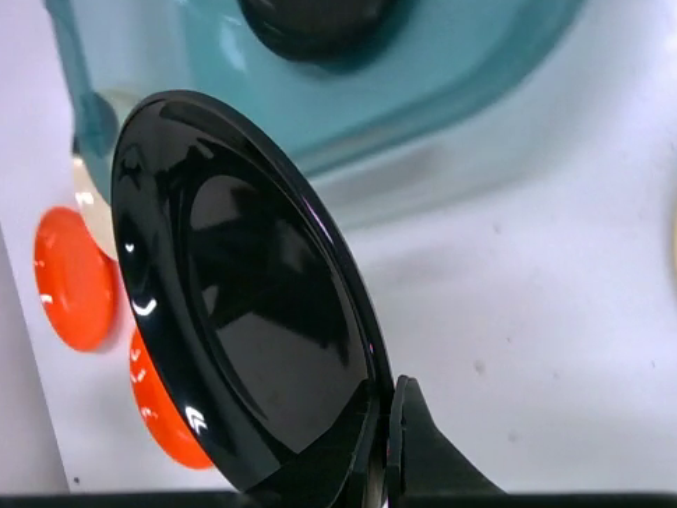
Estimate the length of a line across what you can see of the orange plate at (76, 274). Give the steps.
Actual size ≈ 14.6 cm
Edges: (63, 207), (89, 350)
Size in pixels = sqrt((89 - 63)^2 + (350 - 207)^2) = 145 px
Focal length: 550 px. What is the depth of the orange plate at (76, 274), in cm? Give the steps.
Depth = focal length * actual size / size in pixels = 550 * 14.6 / 145 = 55.4 cm
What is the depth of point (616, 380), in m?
0.286
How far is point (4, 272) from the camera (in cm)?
70.1
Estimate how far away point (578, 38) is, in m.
0.264
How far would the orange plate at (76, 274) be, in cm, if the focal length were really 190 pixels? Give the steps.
Depth = focal length * actual size / size in pixels = 190 * 14.6 / 145 = 19.1 cm
